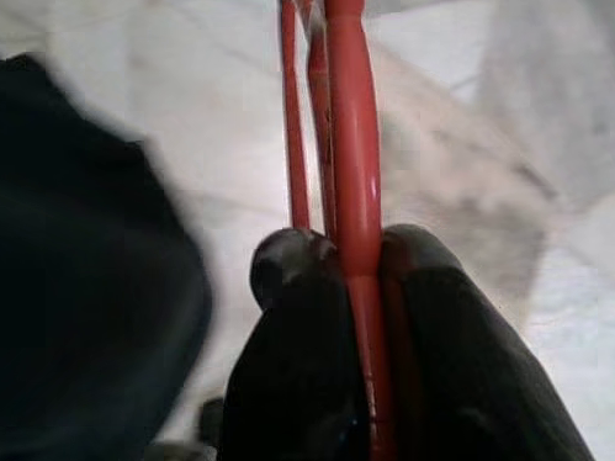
* **the point at (560, 12)–the point at (518, 122) distance (cm):** 21.8
* **the point at (491, 220) z distance from camera (cm):** 65.7
* **depth reading for the point at (536, 74) (cm):** 72.1
